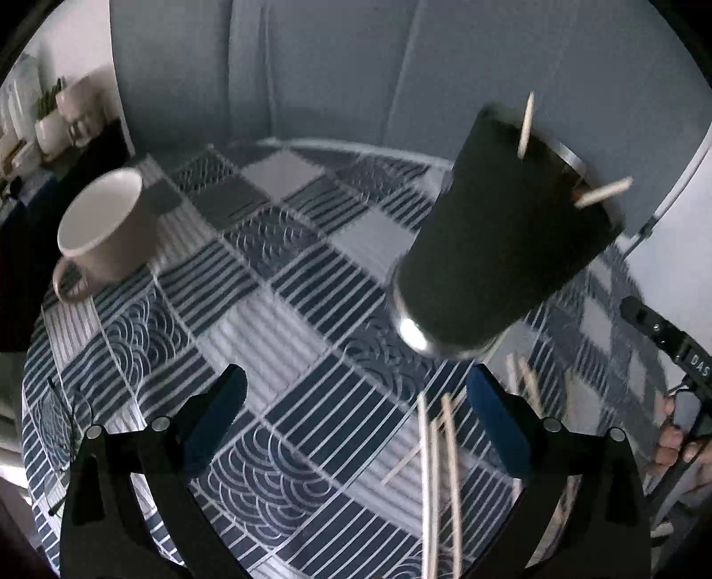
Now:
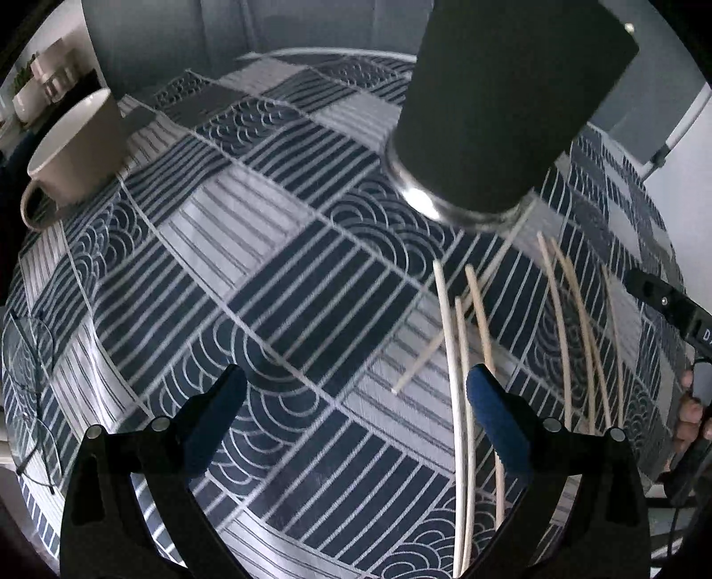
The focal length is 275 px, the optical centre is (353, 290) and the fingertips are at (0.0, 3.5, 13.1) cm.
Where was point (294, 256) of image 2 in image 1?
[315, 384]
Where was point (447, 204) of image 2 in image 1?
[435, 342]
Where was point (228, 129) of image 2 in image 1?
[253, 242]
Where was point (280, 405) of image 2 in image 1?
[303, 489]
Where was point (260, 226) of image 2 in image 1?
[287, 355]
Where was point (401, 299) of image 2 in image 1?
[392, 420]
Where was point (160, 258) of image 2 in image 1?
[201, 369]
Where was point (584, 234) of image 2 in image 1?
[553, 345]
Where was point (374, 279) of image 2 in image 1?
[374, 405]
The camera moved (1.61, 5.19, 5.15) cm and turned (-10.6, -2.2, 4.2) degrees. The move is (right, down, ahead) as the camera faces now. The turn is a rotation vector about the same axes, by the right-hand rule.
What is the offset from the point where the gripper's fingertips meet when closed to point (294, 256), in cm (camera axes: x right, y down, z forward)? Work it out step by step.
In image 1: (315, 384)
Lens distortion: too large to triangulate
Depth by eye ≈ 14.7 cm
Right of the camera ≈ -3.3 cm
Down from the camera ≈ -1.9 cm
Offset = (right, down, depth) - fingertips = (-3.3, -1.9, 14.7) - (0.0, 3.5, 13.1) = (-3.3, -5.4, 1.6) cm
Between the fingers? no
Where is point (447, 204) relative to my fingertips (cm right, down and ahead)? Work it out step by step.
In image 1: (435, 342)
Lens distortion: too large to triangulate
Depth by eye ≈ 16.0 cm
Right of the camera ≈ 5.9 cm
Down from the camera ≈ -5.4 cm
Offset = (right, down, depth) - fingertips = (5.9, -5.4, 16.0) - (0.0, 3.5, 13.1) = (5.9, -8.9, 2.9) cm
Between the fingers? no
